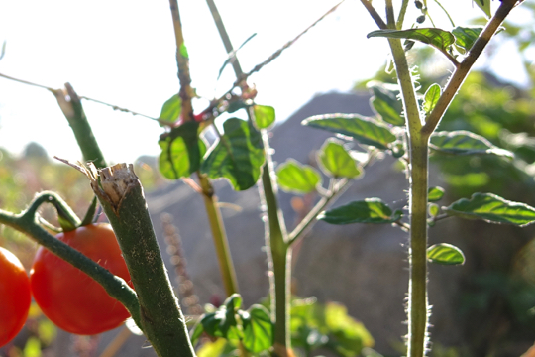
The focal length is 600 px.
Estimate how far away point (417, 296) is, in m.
0.141
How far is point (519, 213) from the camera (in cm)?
14.6
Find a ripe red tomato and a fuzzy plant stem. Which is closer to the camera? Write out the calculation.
Ripe red tomato: at (76, 286), depth ≈ 16.5 cm
Fuzzy plant stem: at (49, 242), depth ≈ 13.6 cm
Depths: 13.6 < 16.5
Answer: fuzzy plant stem
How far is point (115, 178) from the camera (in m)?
0.118
